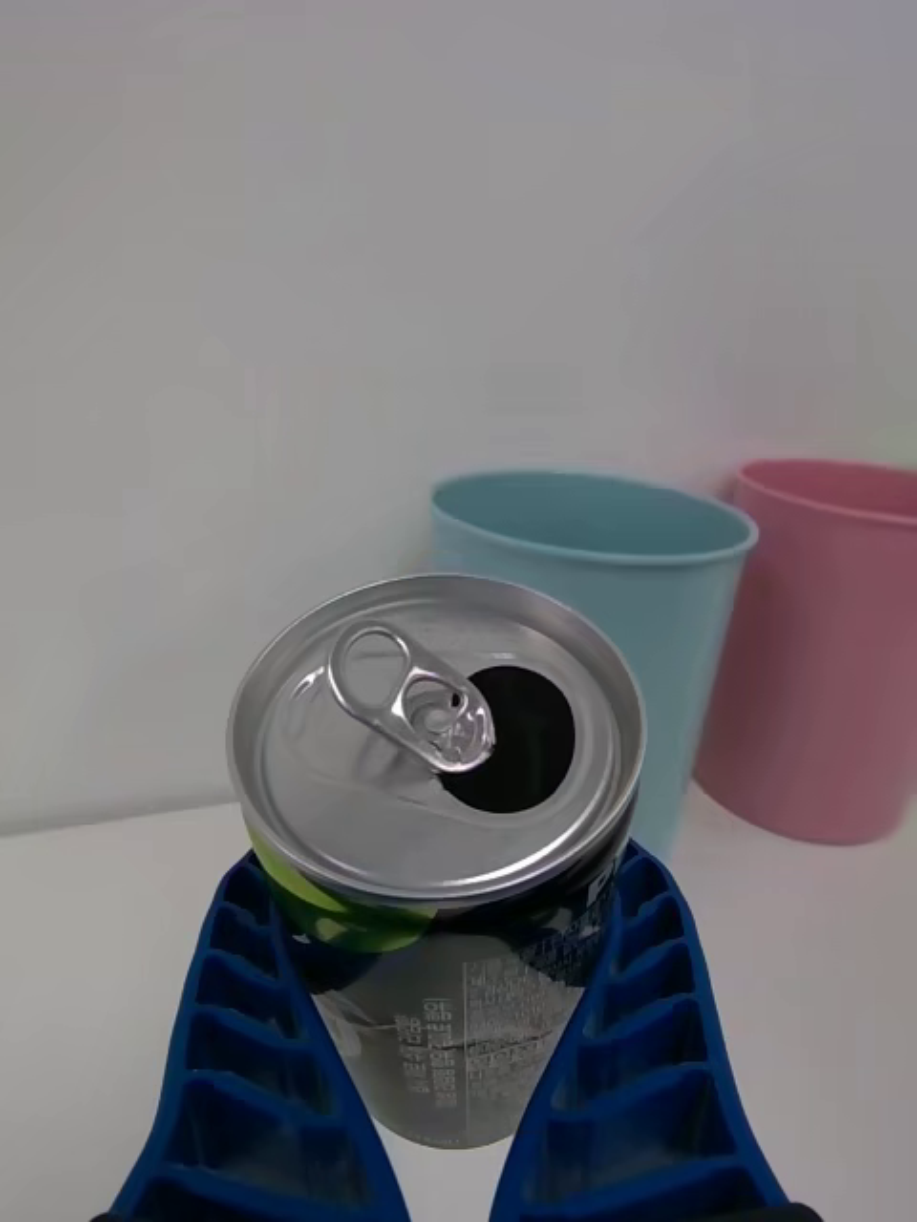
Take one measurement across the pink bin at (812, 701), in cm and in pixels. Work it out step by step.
Actual size ≈ 26.5 cm
Edge pixels: (798, 836), (848, 465)
Size in the image = √((848 − 798)² + (836 − 465)²) = 374 px
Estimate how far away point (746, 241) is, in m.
0.469
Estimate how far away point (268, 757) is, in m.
0.106
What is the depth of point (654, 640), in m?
0.322
